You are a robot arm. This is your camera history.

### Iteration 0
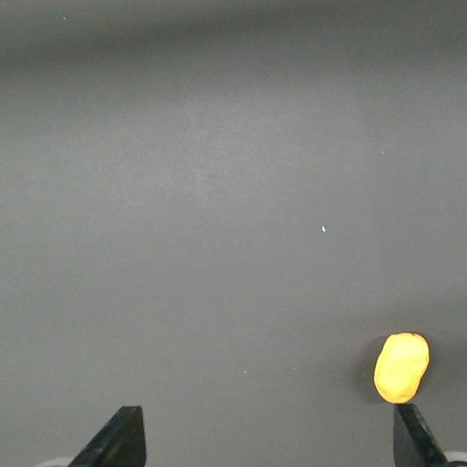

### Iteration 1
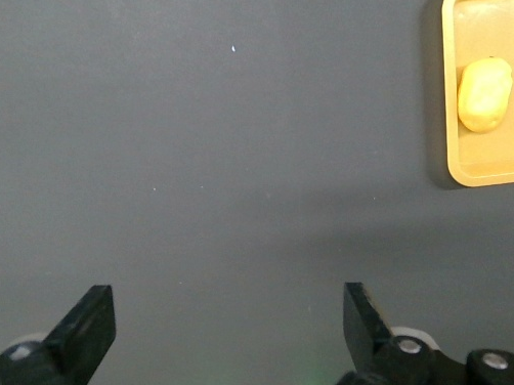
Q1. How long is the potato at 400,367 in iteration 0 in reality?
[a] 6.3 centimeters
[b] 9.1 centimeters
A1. b

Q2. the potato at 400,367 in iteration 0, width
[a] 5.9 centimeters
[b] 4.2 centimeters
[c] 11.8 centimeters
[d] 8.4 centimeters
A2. a

